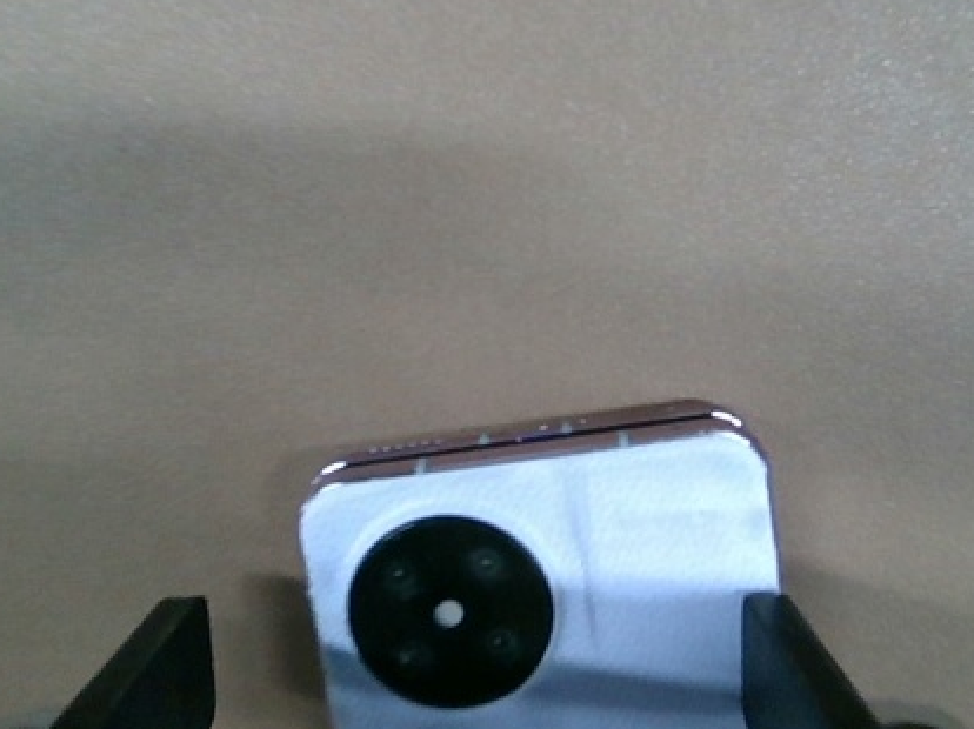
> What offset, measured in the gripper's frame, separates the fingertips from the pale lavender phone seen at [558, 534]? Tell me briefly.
I'd say 1.4 centimetres right, 2.3 centimetres up and 2.1 centimetres back.
